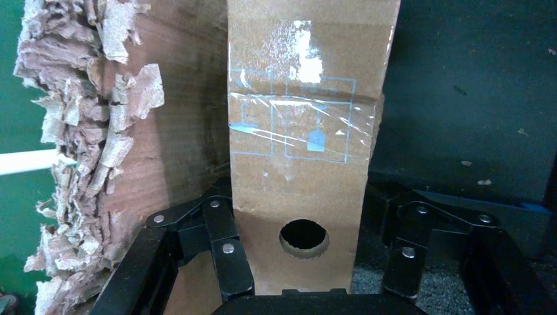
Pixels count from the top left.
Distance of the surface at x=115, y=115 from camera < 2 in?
No
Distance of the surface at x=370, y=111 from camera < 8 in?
Yes
